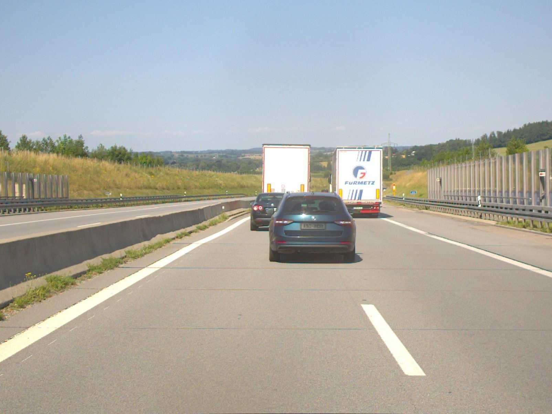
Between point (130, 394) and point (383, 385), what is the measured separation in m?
1.94

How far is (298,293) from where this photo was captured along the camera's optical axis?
674 inches

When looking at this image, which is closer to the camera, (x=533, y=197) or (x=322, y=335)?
(x=322, y=335)

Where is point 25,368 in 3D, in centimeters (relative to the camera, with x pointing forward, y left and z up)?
(999, 211, -135)

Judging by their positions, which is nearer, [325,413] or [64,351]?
[325,413]

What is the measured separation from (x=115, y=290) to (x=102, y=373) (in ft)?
25.0

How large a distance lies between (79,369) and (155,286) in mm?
8243

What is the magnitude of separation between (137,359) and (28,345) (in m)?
1.56

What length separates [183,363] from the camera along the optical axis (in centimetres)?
1020

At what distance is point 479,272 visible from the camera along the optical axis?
2160cm

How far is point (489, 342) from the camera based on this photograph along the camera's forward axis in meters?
11.8

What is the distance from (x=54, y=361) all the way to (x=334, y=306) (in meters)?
5.69

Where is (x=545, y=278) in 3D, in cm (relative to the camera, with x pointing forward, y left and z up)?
(2027, -464, -122)

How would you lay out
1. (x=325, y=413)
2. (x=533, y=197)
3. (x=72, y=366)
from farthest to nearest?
(x=533, y=197) → (x=72, y=366) → (x=325, y=413)

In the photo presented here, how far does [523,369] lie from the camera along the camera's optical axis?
10.0 meters

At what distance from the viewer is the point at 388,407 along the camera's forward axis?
26.9 feet

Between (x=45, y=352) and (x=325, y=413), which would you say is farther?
(x=45, y=352)

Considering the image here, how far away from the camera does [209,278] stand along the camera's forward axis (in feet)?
65.8

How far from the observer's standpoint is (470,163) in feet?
258

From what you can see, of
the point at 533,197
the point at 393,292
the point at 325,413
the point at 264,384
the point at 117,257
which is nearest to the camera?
the point at 325,413

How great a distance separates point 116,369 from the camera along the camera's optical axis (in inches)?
395

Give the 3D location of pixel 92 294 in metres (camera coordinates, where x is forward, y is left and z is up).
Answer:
(16.69, 2.58, -1.23)

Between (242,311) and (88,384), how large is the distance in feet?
18.5
